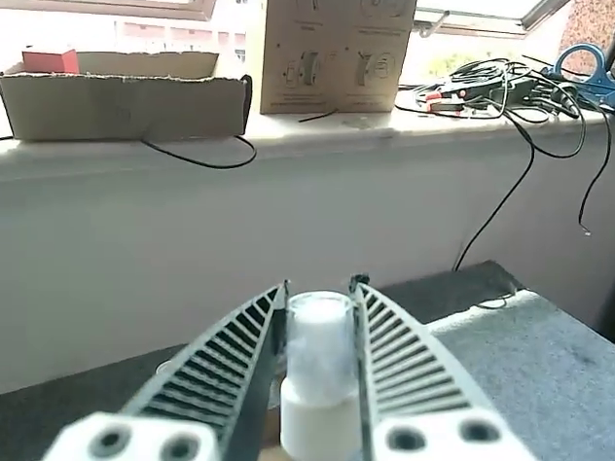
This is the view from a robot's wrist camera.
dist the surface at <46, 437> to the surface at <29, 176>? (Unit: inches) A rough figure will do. Somewhere around 10 inches.
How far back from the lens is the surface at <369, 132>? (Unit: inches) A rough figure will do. Depth: 19 inches.
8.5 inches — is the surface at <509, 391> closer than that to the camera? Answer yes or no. no
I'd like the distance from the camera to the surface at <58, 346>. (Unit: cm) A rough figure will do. I'd say 46 centimetres.
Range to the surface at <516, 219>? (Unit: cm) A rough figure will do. 75 centimetres from the camera.
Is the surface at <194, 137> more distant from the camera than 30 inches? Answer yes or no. no
